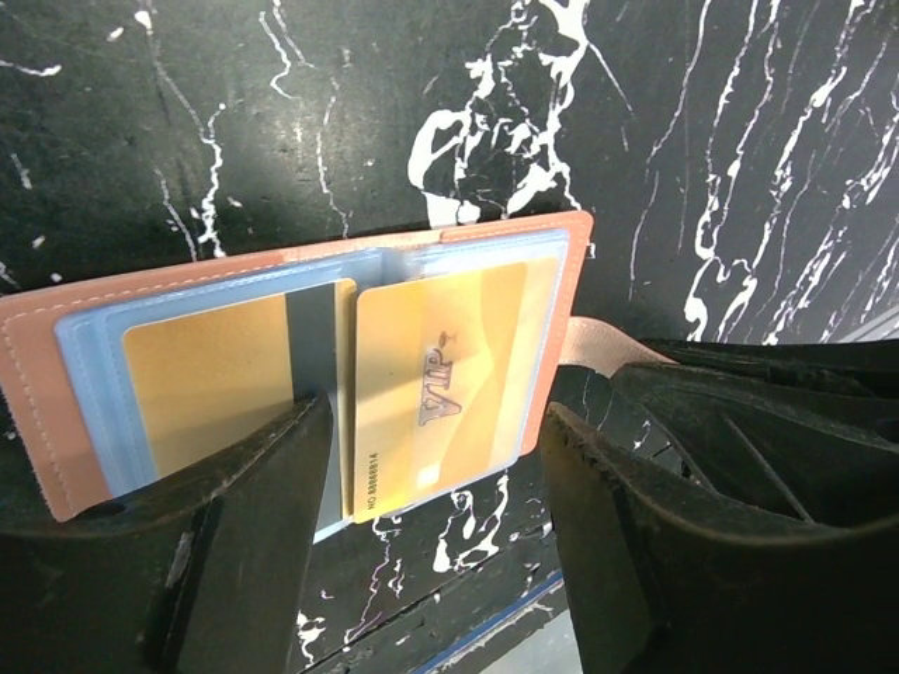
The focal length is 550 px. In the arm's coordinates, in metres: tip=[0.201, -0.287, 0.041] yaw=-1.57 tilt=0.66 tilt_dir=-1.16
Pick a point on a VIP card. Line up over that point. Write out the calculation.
VIP card: at (436, 385)
Where the gripper would land: (406, 384)
Offset right in the picture ≈ 0.010 m
Offset up in the picture ≈ -0.006 m
Picture right, in the arm's axes = (cos(yaw), sin(yaw)) = (cos(-1.57), sin(-1.57)) = (0.001, -1.000)
Picture up, in the arm's axes = (-sin(yaw), cos(yaw)) = (1.000, 0.001)
Move = offset right × picture right + offset up × picture up = 0.010 × (0.001, -1.000) + (-0.006) × (1.000, 0.001) = (-0.006, -0.010) m
Target = tip + move = (0.201, -0.287) + (-0.006, -0.010) = (0.195, -0.297) m
Distance to move = √((-0.006)² + (-0.010)²) = 0.012 m
Lined up to begin with (within 0.02 m)? 0.012 < 0.02, so yes
